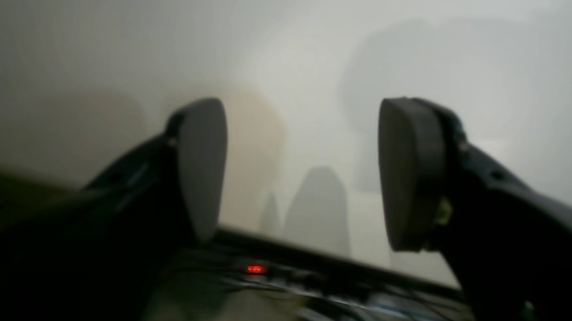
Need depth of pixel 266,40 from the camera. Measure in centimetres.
16.7 centimetres.
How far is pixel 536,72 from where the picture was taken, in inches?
5.5 inches.
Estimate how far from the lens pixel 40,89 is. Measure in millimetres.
185 millimetres.
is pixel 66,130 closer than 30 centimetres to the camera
Yes.
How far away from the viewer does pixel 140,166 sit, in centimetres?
8.3 centimetres.
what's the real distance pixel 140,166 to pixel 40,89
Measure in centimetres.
14.2 centimetres.
